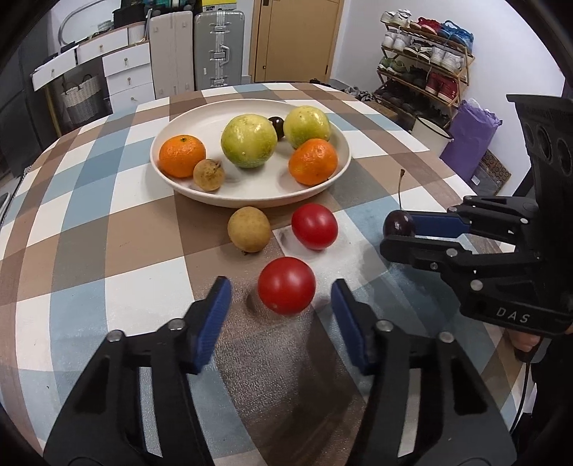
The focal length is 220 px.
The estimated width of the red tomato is 3.3 cm.
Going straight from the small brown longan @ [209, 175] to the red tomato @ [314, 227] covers 10.3 cm.
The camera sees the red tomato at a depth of 15.8 cm.
